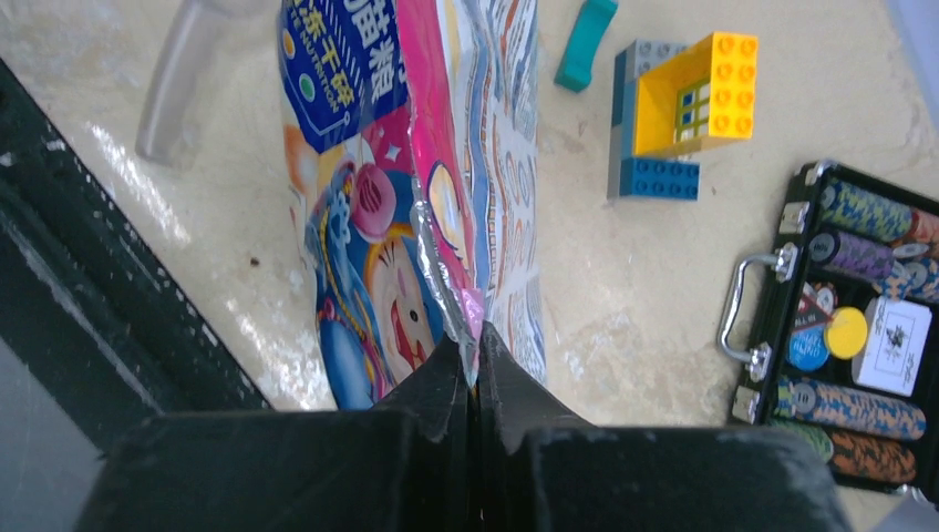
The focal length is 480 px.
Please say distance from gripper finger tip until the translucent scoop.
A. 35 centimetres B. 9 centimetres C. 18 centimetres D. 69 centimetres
A. 35 centimetres
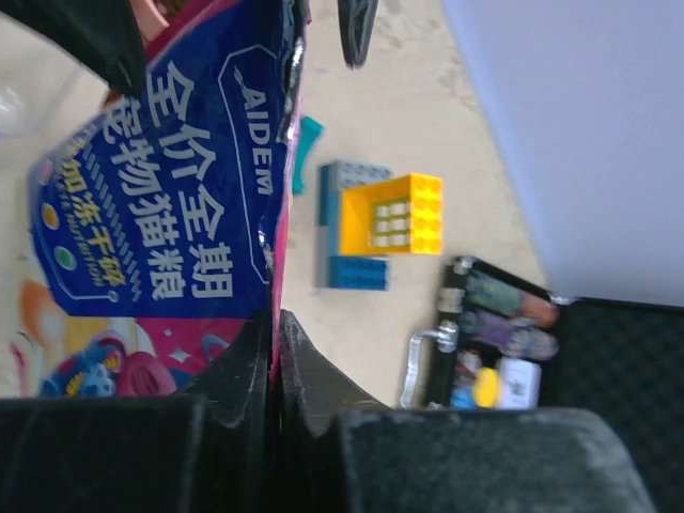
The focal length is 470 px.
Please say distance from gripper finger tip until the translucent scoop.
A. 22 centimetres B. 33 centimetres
B. 33 centimetres
